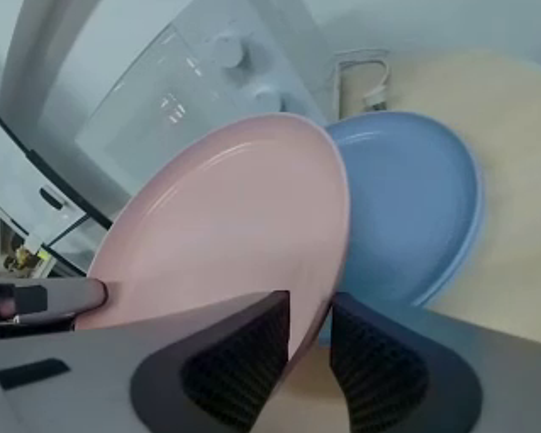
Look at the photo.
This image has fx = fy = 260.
What's the distance to the blue plate at pixel column 412, row 201 from the camera position? Report lengths in cm. No need to be exact.
20

Could you check which is nearer to the camera, the point at column 375, row 38 or the point at column 458, row 224?
point at column 458, row 224

Tell me by how much the point at column 312, row 63 is farther from the camera than the point at column 528, row 267. Report lengths in cm. No need to be exact.
21

Estimate the distance between the camera and the point at column 212, row 14. Report lengths in cm. No need to be exact.
23

